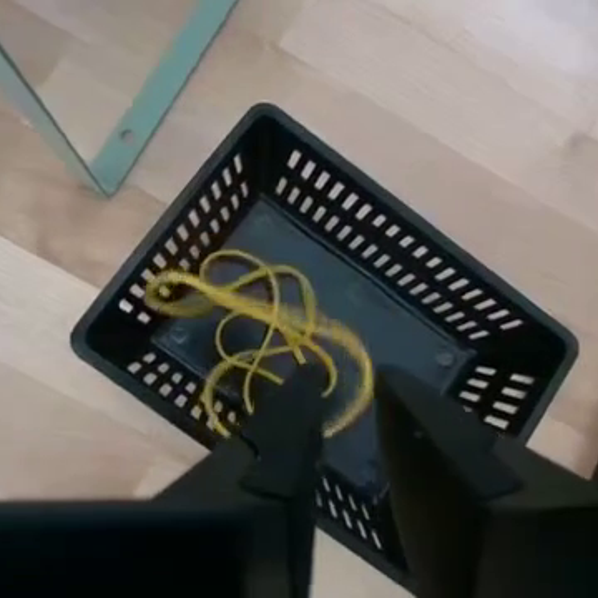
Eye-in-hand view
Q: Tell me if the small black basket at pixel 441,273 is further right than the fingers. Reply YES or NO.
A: YES
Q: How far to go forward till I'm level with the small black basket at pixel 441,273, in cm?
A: Close to 11.2cm.
